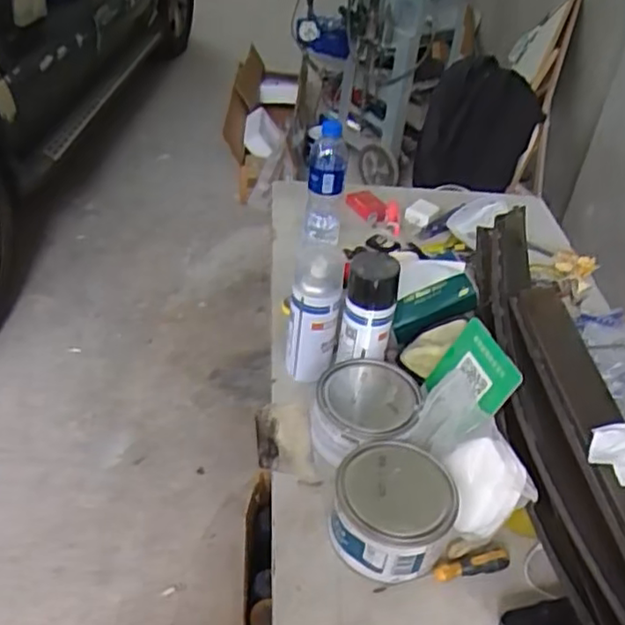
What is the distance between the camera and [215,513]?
153.3cm

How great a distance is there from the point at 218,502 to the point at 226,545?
114mm

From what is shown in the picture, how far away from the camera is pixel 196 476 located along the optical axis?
1.61m

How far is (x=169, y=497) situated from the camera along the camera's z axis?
5.132 ft

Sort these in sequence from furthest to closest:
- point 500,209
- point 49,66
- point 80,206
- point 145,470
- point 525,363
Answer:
point 80,206, point 49,66, point 145,470, point 500,209, point 525,363

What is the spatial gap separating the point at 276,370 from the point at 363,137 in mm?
2044

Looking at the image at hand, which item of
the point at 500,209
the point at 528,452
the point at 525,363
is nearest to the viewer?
the point at 528,452

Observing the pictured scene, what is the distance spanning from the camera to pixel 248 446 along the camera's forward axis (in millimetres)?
1672

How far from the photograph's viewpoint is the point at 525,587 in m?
0.71

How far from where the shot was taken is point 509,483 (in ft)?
2.33

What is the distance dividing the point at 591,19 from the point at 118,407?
7.235ft

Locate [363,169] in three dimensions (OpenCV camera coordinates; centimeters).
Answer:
(21.3, -59.2, 271.7)

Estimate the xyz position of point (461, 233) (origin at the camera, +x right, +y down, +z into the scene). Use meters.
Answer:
(0.279, -0.147, 1.227)

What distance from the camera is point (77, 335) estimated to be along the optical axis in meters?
1.93

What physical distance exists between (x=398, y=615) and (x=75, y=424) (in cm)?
126.3

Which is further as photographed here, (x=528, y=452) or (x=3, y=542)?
(x=3, y=542)

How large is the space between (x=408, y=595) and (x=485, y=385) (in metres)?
0.26

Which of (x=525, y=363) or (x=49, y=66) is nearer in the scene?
(x=525, y=363)

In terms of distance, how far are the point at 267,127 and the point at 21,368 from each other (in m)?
1.36

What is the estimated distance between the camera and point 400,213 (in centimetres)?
123.8

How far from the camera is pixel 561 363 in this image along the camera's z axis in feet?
2.84

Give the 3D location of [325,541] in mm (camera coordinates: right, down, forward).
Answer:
(14, 259, 741)

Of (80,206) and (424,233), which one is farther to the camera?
(80,206)
